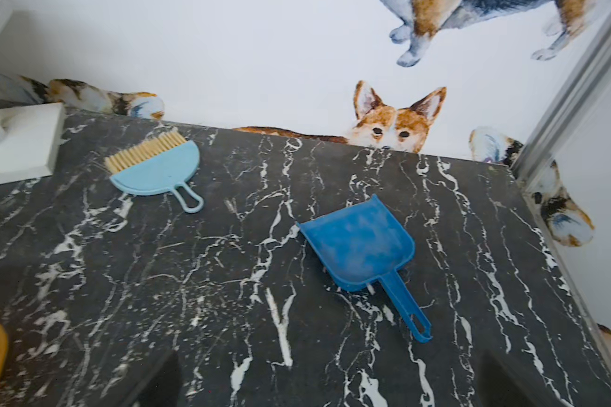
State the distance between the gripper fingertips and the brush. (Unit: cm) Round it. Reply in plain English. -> 44 centimetres.
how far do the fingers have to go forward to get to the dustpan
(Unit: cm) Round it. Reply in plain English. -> 26 centimetres.
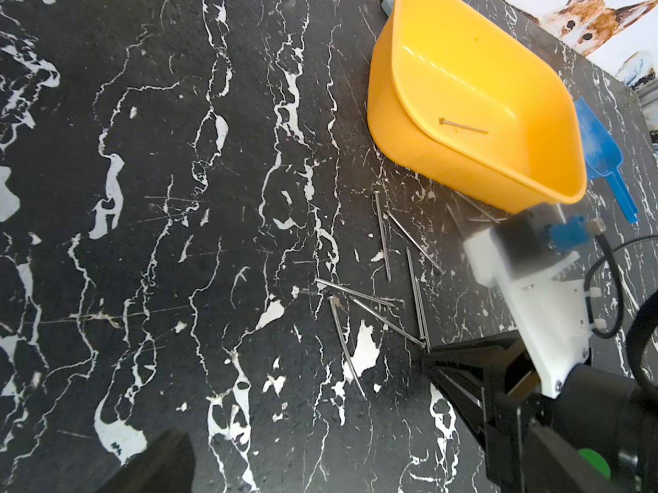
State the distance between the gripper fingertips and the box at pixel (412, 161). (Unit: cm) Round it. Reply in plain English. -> 25 centimetres.
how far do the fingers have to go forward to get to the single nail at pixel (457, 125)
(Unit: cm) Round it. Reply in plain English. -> 33 centimetres.
